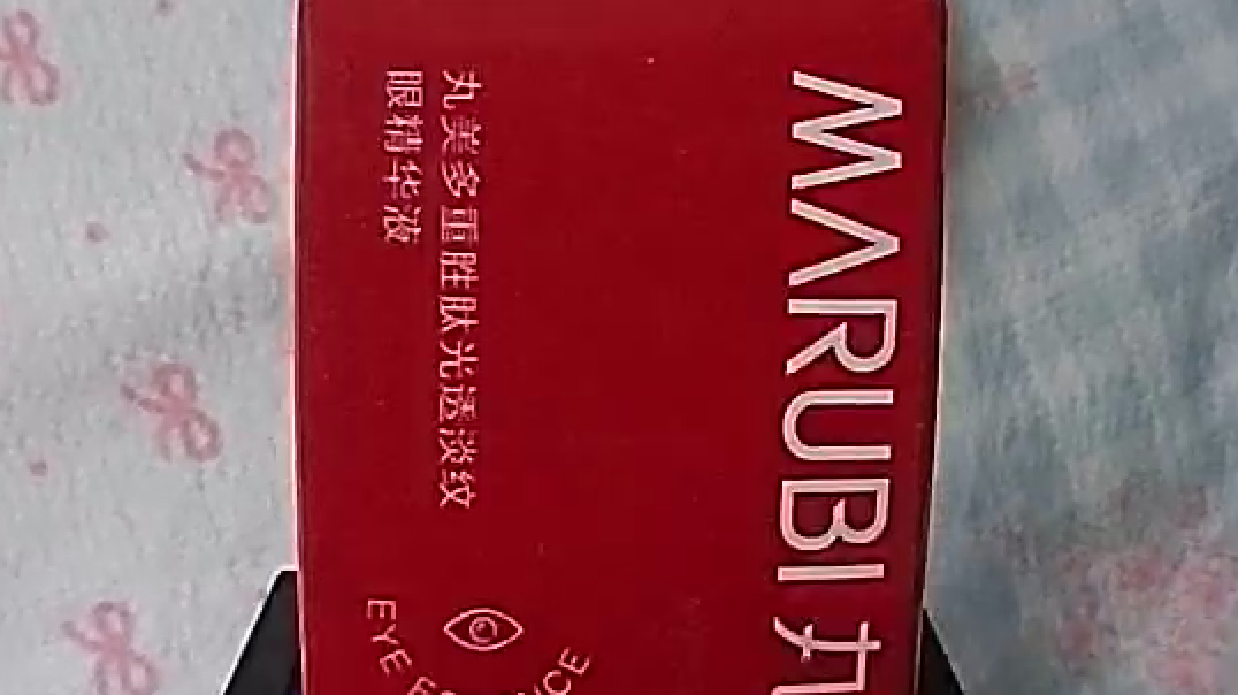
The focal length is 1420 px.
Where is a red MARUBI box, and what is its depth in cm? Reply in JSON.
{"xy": [617, 226], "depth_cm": 8.4}
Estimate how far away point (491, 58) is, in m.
0.083
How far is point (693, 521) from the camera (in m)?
0.086
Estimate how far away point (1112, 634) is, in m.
0.226
